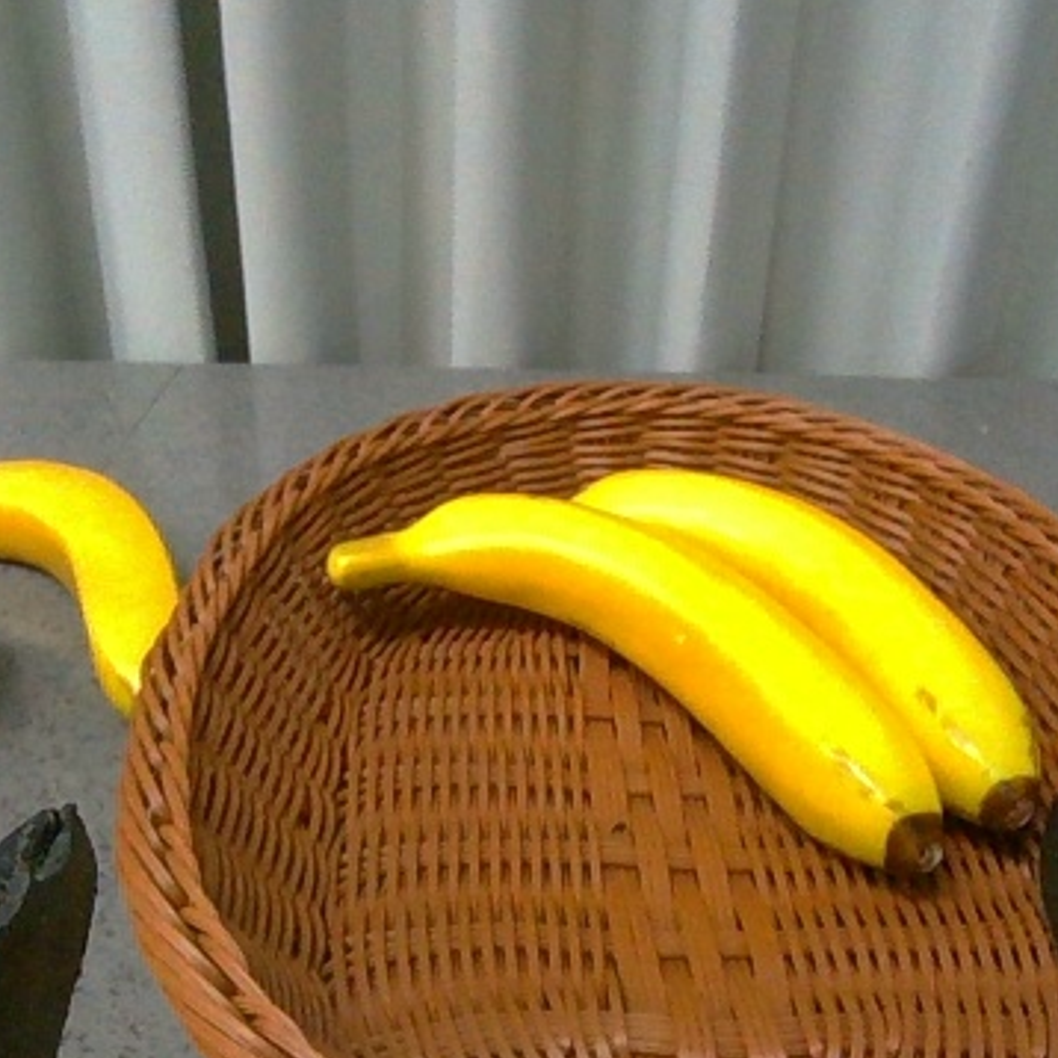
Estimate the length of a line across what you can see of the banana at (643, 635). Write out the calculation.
Physical size: about 16.9 cm
Opposite edges: (421, 518), (936, 790)
Size in the image = sqrt((936 - 421)^2 + (790 - 518)^2) = 582 px
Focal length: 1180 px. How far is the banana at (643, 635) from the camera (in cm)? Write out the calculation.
Distance from the camera = focal length * physical size / size in the image = 1180 * 16.9 / 582 = 34.3 cm
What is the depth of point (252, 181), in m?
0.611
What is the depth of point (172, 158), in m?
0.609
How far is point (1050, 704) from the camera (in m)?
0.319
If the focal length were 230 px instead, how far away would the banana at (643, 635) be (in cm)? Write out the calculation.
Distance from the camera = focal length * physical size / size in the image = 230 * 16.9 / 582 = 6.7 cm
